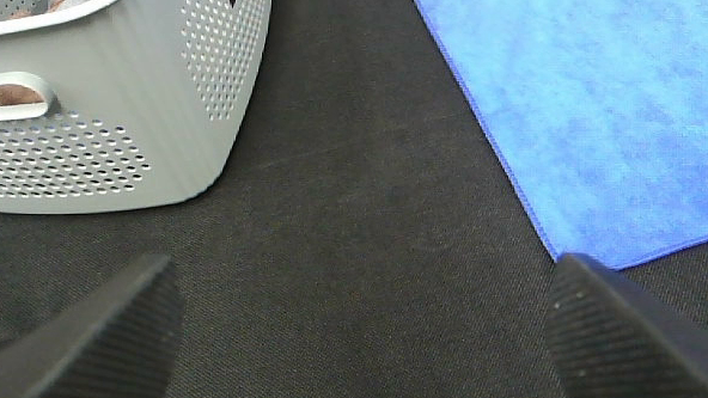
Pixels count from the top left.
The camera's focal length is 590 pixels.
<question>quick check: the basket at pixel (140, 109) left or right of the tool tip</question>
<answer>left</answer>
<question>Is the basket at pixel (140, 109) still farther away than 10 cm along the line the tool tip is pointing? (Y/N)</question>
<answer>Y.</answer>
